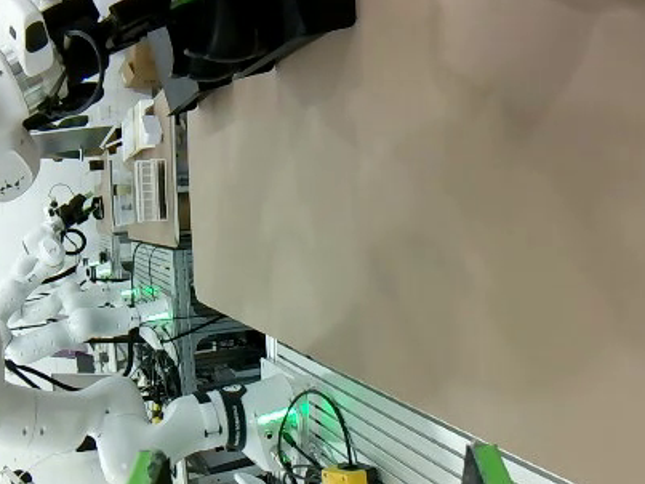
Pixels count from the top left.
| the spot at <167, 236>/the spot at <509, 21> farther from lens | The spot at <167, 236>. |
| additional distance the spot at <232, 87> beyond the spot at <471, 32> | 51.1 cm. |
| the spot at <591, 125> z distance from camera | 35.3 cm. |
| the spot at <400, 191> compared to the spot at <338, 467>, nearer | The spot at <400, 191>. |
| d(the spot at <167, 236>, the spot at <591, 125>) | 194.3 cm. |
